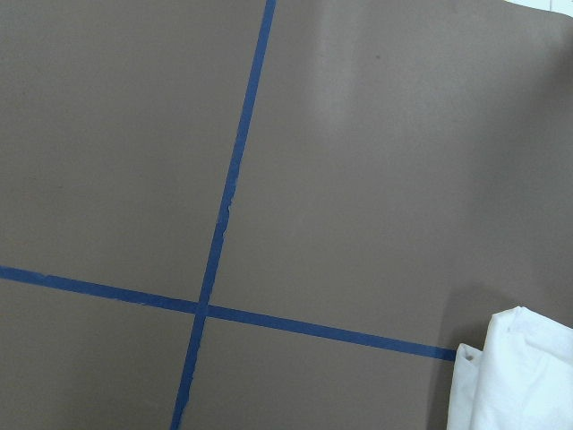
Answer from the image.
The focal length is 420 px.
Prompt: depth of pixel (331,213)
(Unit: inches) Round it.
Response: 15

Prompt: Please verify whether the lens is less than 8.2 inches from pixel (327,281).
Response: no

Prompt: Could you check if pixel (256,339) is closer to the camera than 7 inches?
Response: no

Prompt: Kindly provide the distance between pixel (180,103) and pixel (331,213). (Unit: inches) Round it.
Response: 7

